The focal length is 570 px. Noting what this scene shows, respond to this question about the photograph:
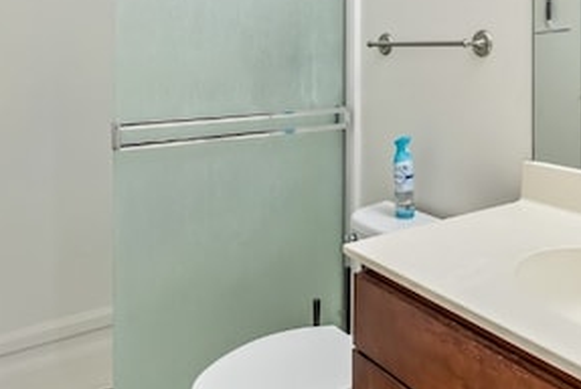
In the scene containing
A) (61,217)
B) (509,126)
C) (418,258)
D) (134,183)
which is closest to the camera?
(418,258)

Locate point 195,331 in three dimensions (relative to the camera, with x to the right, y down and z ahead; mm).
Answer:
(-258, 387, 1851)

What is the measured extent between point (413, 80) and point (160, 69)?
718 mm

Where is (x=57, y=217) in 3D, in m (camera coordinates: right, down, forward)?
(-0.86, 0.07, 2.46)

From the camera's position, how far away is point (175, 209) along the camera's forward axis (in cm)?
174

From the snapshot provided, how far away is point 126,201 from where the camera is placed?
168 centimetres

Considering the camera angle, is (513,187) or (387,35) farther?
(387,35)

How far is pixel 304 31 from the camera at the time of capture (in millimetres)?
1835

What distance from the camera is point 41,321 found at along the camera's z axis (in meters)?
2.47

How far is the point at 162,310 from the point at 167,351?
122 mm

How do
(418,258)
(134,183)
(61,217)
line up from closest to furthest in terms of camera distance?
(418,258) < (134,183) < (61,217)

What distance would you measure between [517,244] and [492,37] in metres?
0.60

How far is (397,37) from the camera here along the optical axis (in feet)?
5.59

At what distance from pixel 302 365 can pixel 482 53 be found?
894 millimetres

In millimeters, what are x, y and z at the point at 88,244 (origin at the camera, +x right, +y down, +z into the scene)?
(-768, 173, 2519)

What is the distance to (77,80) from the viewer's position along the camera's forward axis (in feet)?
7.88

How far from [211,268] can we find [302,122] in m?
0.52

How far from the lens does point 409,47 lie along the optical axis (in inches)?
65.4

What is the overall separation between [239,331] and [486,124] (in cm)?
101

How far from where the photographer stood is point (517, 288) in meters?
0.86

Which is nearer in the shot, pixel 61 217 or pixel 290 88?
pixel 290 88

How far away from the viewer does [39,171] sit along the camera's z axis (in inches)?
94.5

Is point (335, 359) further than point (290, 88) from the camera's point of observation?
No
